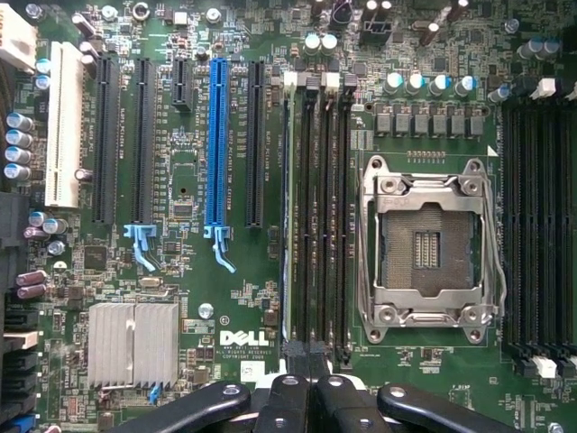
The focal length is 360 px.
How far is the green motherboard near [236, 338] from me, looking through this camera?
7.8 in.
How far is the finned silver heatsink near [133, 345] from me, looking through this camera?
7.4 in.
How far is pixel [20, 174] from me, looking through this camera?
7.5 in.
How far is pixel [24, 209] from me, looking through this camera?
7.5 in.
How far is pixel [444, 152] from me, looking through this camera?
8.0 in.
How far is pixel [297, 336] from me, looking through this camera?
7.7 in.
